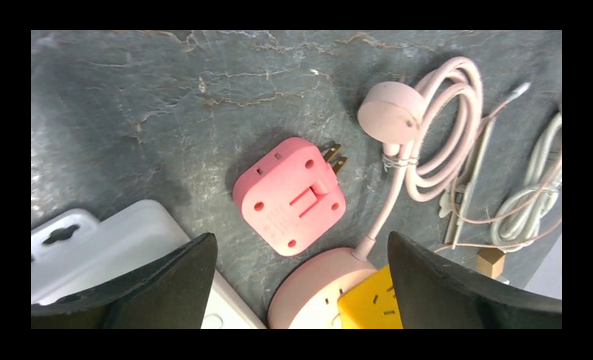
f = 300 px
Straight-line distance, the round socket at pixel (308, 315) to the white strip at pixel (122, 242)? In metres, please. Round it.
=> about 0.14 m
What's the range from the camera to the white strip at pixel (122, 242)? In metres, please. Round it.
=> about 0.12 m
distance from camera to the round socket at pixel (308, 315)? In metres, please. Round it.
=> about 0.22 m
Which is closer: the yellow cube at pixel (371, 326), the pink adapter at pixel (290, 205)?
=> the pink adapter
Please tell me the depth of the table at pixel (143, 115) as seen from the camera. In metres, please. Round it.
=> about 0.13 m
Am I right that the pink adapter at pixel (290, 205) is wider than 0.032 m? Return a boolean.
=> true
